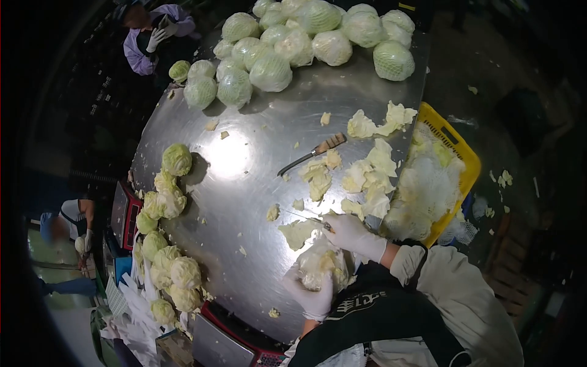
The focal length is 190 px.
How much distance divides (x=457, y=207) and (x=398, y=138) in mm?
441

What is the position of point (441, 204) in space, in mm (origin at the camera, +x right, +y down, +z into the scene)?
(475, 59, 568)

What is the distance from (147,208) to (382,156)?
0.782m

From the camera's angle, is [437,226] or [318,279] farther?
[437,226]

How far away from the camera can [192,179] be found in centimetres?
56.9

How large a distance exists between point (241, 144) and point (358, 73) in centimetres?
45.0

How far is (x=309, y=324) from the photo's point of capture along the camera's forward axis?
1.020ft

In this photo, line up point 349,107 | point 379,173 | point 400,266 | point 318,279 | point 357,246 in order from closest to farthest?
point 400,266 < point 318,279 < point 357,246 < point 379,173 < point 349,107

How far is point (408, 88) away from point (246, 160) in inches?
22.26

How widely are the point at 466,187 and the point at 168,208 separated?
113.2 cm

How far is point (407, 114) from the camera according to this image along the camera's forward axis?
1.519ft

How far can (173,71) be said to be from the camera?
1.899ft

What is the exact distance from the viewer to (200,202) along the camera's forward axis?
0.551m

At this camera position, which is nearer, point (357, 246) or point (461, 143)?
point (357, 246)

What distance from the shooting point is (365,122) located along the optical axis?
47.8 centimetres

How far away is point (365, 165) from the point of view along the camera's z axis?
43.1 centimetres

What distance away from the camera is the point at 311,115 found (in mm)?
519

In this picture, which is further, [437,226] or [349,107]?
[437,226]

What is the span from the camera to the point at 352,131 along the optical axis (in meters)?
0.472

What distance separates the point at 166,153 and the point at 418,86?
84.2cm

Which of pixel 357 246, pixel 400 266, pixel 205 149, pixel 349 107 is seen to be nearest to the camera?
pixel 400 266

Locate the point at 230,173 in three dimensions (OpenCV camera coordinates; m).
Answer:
(-0.250, -0.047, 0.541)

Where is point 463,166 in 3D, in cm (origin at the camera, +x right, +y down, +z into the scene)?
(70.2, -10.5, 65.9)
